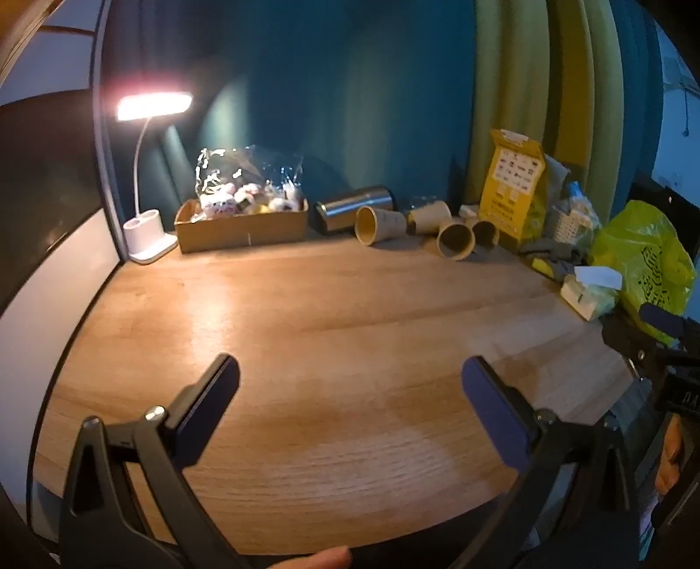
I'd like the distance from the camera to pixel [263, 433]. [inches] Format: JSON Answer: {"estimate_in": 8.3}
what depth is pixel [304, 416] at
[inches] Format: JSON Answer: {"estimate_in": 9.0}
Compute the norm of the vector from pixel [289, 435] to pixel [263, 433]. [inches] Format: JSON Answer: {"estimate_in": 1.0}
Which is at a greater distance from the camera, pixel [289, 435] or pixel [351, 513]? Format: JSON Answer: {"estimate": "pixel [289, 435]"}
